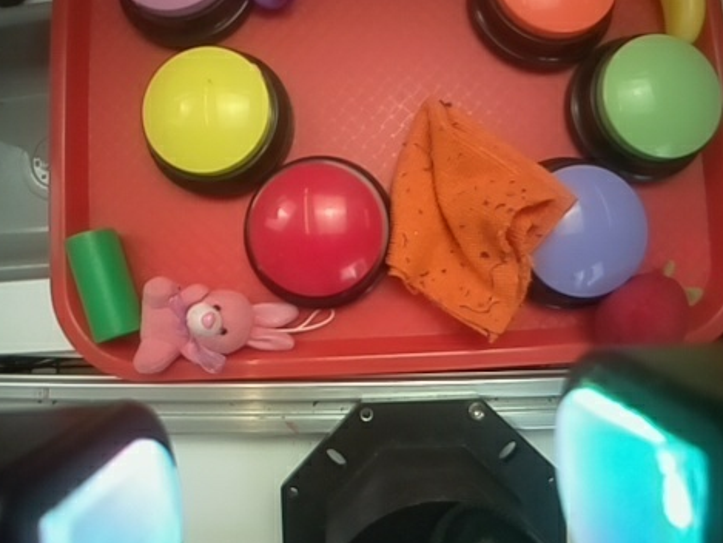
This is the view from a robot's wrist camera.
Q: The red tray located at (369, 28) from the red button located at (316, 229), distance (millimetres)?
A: 134mm
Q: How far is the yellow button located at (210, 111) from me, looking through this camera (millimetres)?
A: 269mm
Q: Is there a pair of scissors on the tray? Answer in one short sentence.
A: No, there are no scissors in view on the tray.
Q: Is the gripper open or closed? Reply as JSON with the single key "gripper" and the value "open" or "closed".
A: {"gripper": "open"}
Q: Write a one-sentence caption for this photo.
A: A red tray holds colorful dome buttons, an orange cloth, a pink plush bunny and a green cylinder.
